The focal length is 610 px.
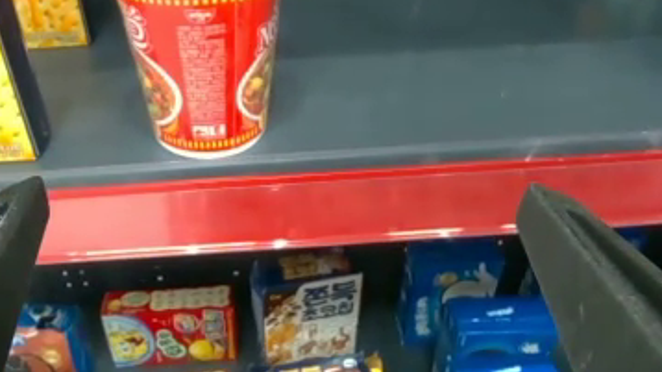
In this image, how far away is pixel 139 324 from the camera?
2.159ft

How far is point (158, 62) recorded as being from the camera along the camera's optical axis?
0.29 meters

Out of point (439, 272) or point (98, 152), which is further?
point (439, 272)

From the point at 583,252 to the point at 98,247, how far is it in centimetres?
27.3

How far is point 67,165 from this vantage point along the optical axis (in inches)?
12.72

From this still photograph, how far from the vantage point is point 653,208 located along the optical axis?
36.4cm

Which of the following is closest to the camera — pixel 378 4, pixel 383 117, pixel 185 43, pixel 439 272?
pixel 185 43

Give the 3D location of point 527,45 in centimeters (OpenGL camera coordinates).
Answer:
(13.3, 9.5, -45.0)

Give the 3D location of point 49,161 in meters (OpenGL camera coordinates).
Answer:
(-0.161, 0.014, -0.328)

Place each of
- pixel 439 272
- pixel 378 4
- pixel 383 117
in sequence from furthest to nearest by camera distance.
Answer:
1. pixel 439 272
2. pixel 378 4
3. pixel 383 117

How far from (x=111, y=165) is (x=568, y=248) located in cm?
26.6

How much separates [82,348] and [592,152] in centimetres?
55.9

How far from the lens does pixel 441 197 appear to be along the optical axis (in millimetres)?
340

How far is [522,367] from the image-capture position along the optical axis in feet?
1.85

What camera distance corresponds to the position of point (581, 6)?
19.96 inches

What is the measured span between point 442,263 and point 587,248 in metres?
0.58

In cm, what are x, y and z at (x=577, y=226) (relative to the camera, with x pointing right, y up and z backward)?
(4.5, -0.8, -12.0)

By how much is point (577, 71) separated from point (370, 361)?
0.28 m

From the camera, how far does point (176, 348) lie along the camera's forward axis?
0.68 meters

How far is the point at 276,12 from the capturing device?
1.009 ft

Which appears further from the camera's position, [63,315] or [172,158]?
[63,315]

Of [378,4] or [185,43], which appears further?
[378,4]

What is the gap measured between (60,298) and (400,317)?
41.3 centimetres
